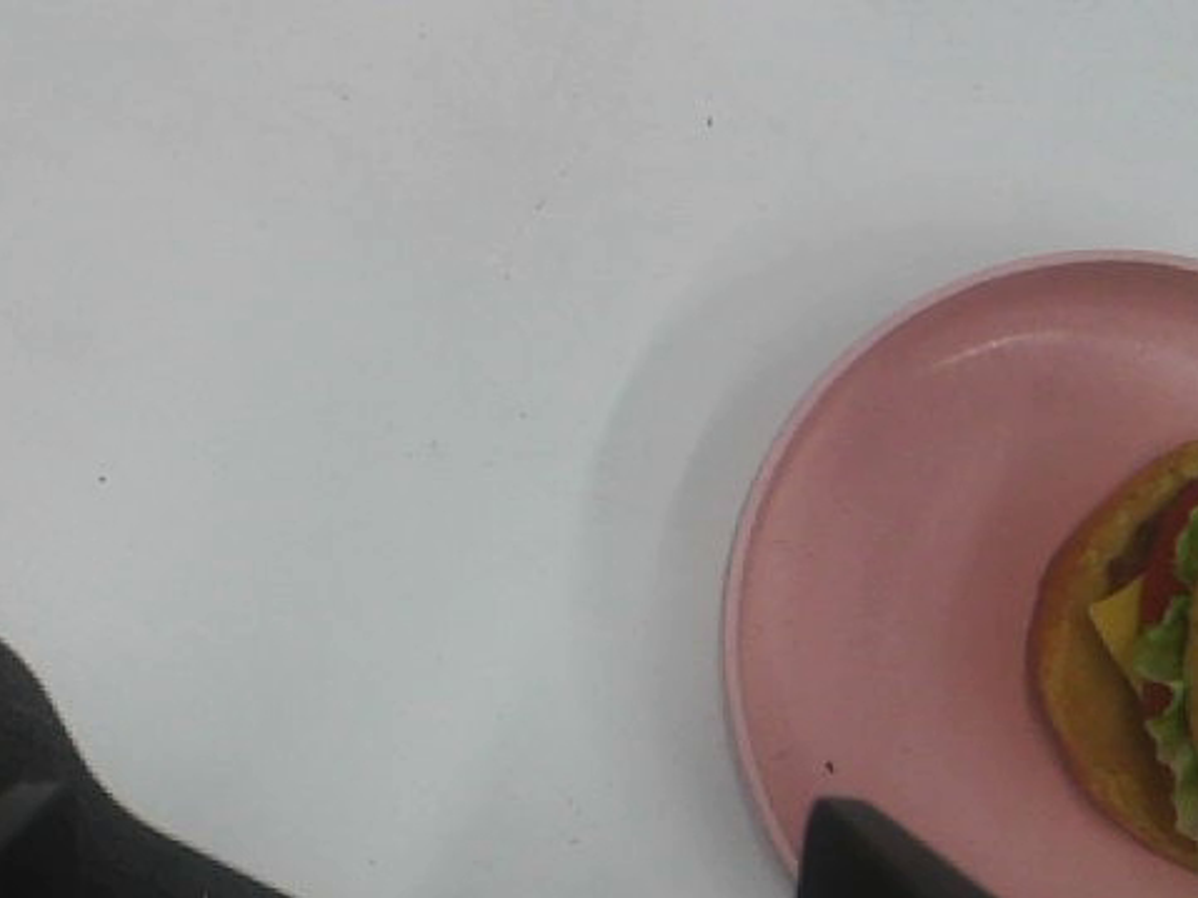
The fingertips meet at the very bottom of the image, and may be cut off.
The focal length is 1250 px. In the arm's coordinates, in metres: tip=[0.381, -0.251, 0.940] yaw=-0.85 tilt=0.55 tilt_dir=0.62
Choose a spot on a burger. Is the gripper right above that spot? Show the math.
Burger: pixel (1166, 661)
Going straight down, the gripper lands at: (387, 819)
Error right in the picture ≈ 0.168 m
Error up in the picture ≈ 0.036 m
Picture right, in the arm's axes = (cos(yaw), sin(yaw)) = (cos(-0.85), sin(-0.85)) = (0.660, -0.751)
Picture up, in the arm's axes = (-sin(yaw), cos(yaw)) = (0.751, 0.660)
Move = error right × picture right + error up × picture up = 0.168 × (0.660, -0.751) + 0.036 × (0.751, 0.660) = (0.138, -0.102) m
New position = tip + move = (0.381, -0.251) + (0.138, -0.102) = (0.519, -0.353) m
Length of the move = √(0.138² + (-0.102)²) = 0.172 m
Lined up (within 0.02 m)? 0.172 ≥ 0.02, so no
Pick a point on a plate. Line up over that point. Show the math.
Plate: pixel (929, 576)
Going straight down, the gripper lands at: (387, 819)
Error right in the picture ≈ 0.138 m
Error up in the picture ≈ 0.061 m
Picture right, in the arm's axes = (cos(yaw), sin(yaw)) = (cos(-0.85), sin(-0.85)) = (0.660, -0.751)
Picture up, in the arm's axes = (-sin(yaw), cos(yaw)) = (0.751, 0.660)
Move = error right × picture right + error up × picture up = 0.138 × (0.660, -0.751) + 0.061 × (0.751, 0.660) = (0.137, -0.063) m
New position = tip + move = (0.381, -0.251) + (0.137, -0.063) = (0.518, -0.314) m
Length of the move = √(0.137² + (-0.063)²) = 0.151 m
Lined up before the move (within 0.02 m)? 0.151 ≥ 0.02, so no
